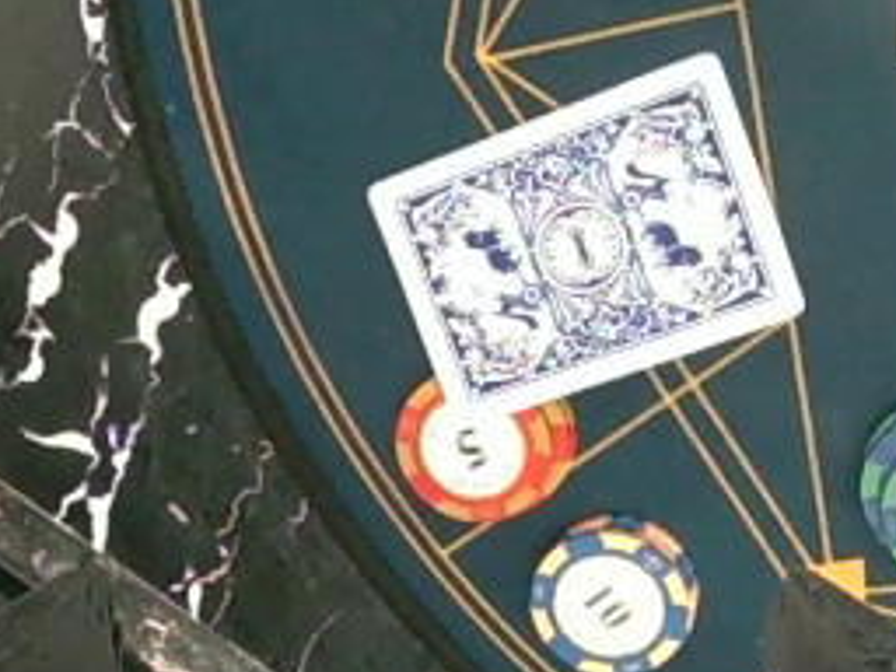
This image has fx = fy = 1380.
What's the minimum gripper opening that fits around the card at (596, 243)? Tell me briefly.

I'd put it at 3.5 inches.

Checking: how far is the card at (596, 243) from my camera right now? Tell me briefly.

12.8 inches.

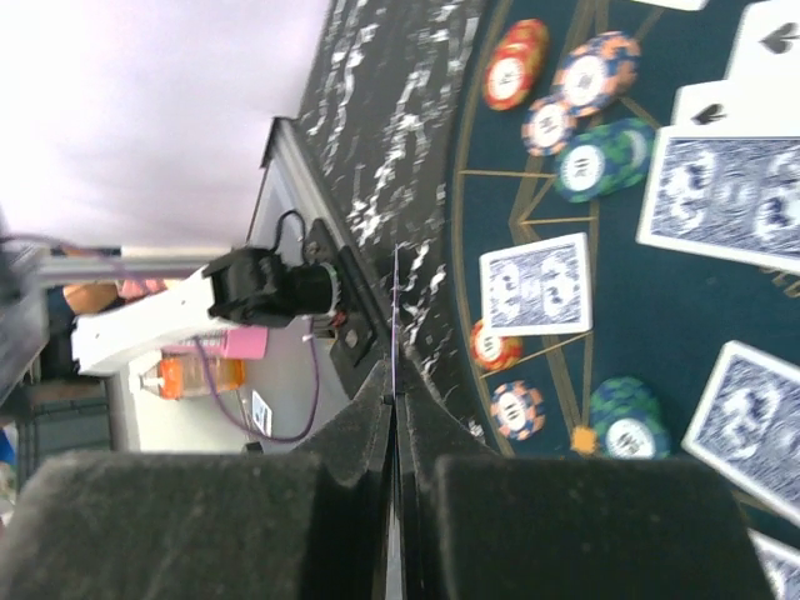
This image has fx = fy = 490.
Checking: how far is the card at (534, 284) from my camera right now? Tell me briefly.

13.5 inches.

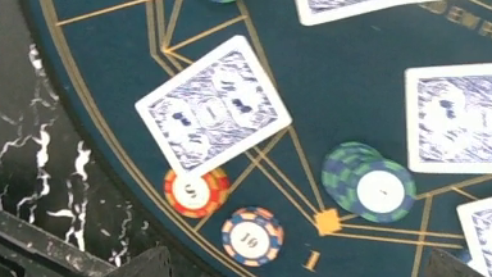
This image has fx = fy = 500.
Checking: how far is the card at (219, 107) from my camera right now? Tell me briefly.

12.9 inches.

